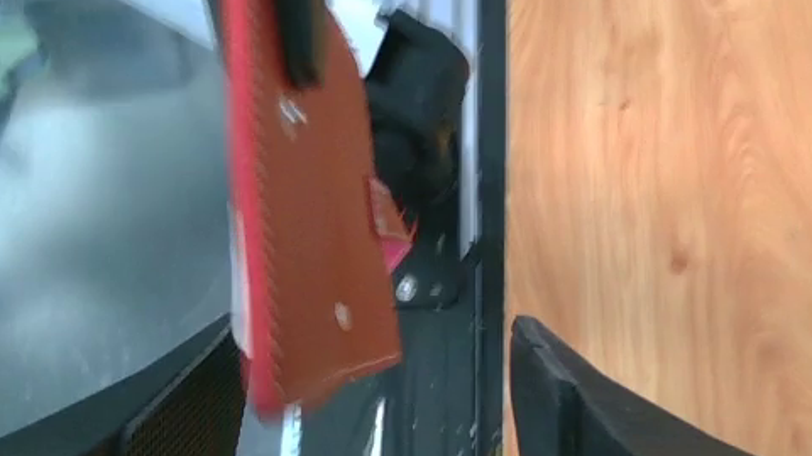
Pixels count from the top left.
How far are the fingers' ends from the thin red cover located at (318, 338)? 3.4 cm from the fingertips.
